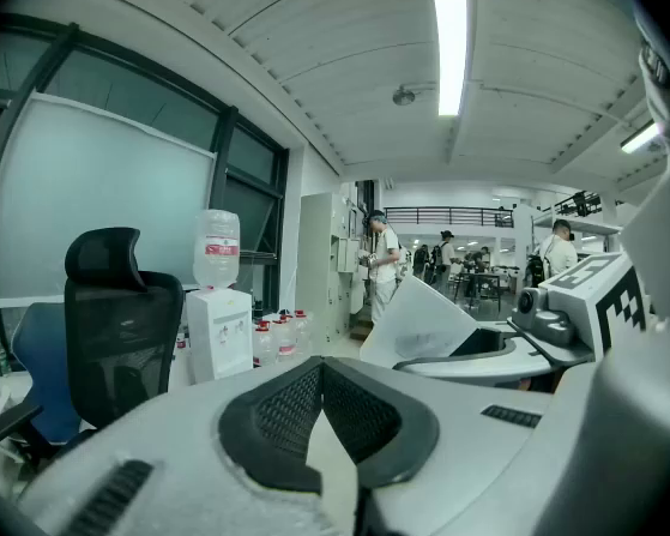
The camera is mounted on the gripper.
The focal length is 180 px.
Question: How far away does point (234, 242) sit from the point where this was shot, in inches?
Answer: 37.2 inches.

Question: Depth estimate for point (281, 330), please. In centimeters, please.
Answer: 154.5 centimeters.

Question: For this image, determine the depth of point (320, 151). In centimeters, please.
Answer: 241.8 centimeters.

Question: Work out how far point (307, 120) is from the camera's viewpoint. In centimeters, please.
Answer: 193.4 centimeters.

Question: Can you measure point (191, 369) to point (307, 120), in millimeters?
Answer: 2879 millimeters.

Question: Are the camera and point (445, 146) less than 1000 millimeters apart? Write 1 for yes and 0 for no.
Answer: 0

